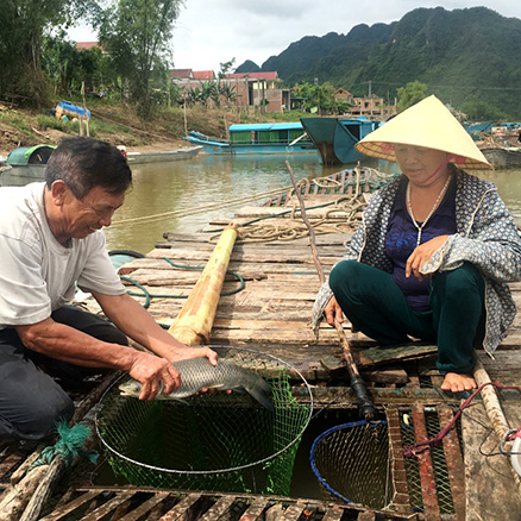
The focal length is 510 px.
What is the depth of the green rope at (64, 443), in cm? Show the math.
Edges: (32, 463), (97, 459)
Physical size ≈ 23.4 cm
Size in the image = √((97 − 32)² + (463 − 459)²) = 65 px
Distance from the camera = focal length × physical size ÷ size in the image = 510 × 23.4 ÷ 65 = 183.6 cm
